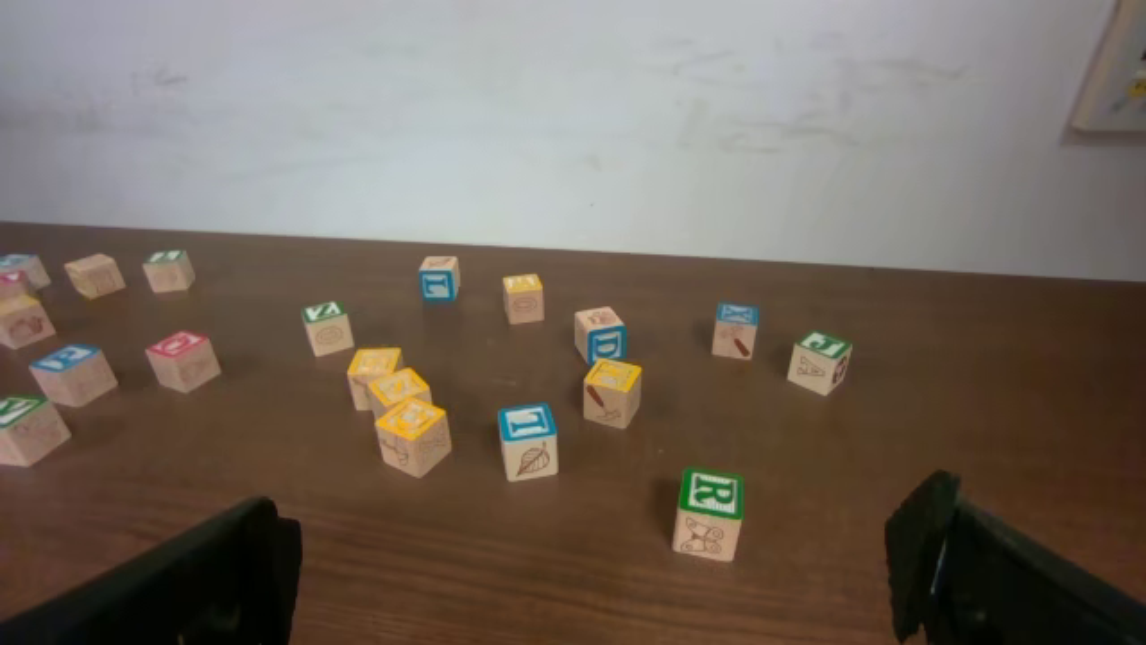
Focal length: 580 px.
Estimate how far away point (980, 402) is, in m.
0.41
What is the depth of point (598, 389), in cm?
37.7
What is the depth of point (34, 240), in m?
0.69
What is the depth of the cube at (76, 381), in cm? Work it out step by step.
Physical size ≈ 4.0 cm
Opposite edges: (61, 350), (87, 401)
Size in the image = √((87 - 61)² + (401 - 350)²) = 57 px
Distance from the camera = focal length · physical size / size in the image = 580 · 4.0 / 57 = 40.7 cm
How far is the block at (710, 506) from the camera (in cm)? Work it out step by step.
Physical size ≈ 4.2 cm
Opposite edges: (702, 556), (716, 473)
Size in the image = √((716 - 702)² + (556 - 473)²) = 84 px
Distance from the camera = focal length · physical size / size in the image = 580 · 4.2 / 84 = 29.0 cm
